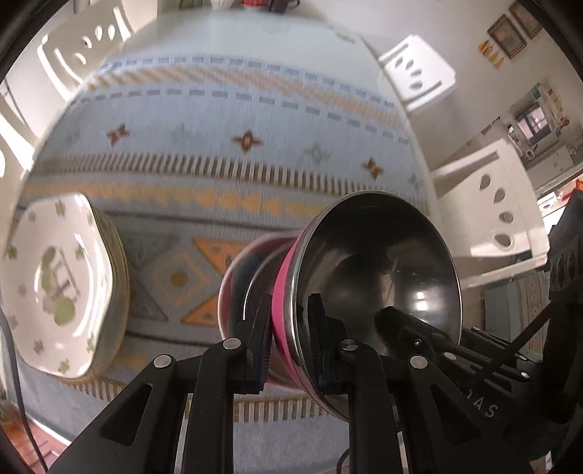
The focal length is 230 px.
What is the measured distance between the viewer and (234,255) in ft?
0.77

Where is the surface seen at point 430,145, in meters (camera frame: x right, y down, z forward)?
(0.978, -0.647, 1.300)

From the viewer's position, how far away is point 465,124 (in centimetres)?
104.1

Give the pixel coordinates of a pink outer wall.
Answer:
(282,308)

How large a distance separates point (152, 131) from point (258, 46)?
35.4 centimetres

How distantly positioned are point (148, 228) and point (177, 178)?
69mm

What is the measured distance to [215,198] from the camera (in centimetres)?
24.9

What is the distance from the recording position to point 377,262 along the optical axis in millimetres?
152

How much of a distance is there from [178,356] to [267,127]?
0.32m

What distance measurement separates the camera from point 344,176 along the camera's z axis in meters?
0.32

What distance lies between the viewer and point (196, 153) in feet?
0.86

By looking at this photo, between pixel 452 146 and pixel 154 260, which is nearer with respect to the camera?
pixel 154 260

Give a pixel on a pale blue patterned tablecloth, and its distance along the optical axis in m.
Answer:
(225,172), 0.264 m

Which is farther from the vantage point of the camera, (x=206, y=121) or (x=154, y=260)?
(x=206, y=121)

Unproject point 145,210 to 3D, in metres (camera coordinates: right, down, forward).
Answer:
(-0.166, -0.031, 0.220)

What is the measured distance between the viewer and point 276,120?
317mm

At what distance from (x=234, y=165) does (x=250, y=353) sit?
0.24m

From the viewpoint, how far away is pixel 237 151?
27.9 centimetres

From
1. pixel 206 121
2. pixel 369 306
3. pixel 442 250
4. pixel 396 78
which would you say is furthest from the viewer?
pixel 396 78
